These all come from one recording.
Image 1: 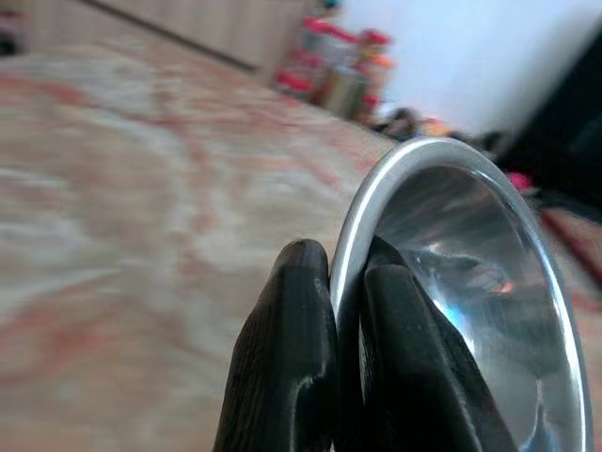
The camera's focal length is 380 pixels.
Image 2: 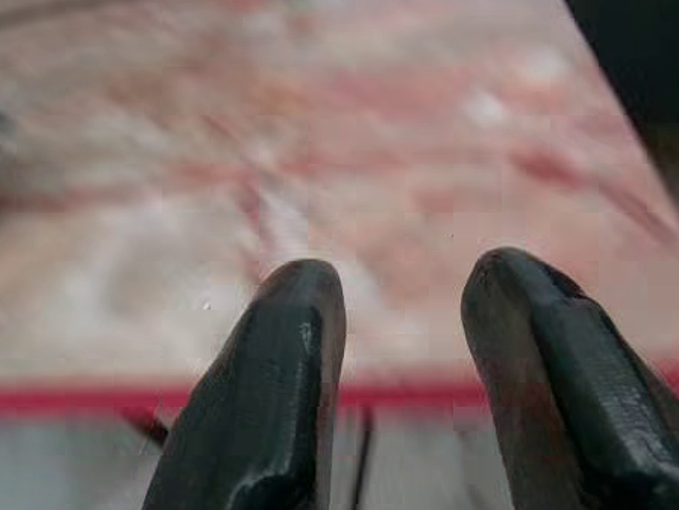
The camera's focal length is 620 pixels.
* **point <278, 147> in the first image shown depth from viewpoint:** 56 centimetres
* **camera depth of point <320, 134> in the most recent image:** 37 centimetres
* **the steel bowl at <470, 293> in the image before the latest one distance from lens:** 16 centimetres
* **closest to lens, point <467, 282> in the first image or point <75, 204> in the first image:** Point <467, 282> in the first image
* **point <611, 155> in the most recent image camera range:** 28 centimetres
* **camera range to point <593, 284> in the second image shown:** 21 centimetres
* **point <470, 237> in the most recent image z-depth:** 25 centimetres
